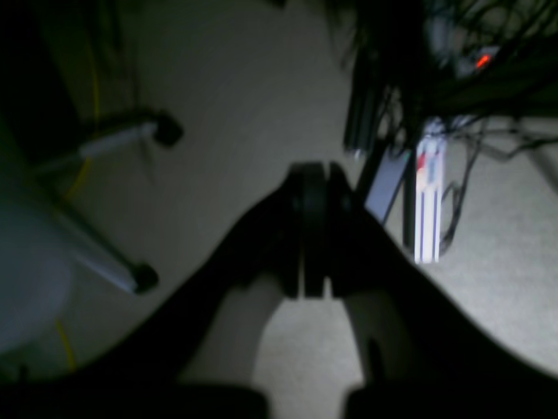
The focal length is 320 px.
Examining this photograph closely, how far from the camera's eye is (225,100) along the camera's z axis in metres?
0.39

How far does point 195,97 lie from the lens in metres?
0.39

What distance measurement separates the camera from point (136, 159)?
423 mm

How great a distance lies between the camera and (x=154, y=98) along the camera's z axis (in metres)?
0.40

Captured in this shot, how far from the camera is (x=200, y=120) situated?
0.40m

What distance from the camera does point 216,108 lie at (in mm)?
390
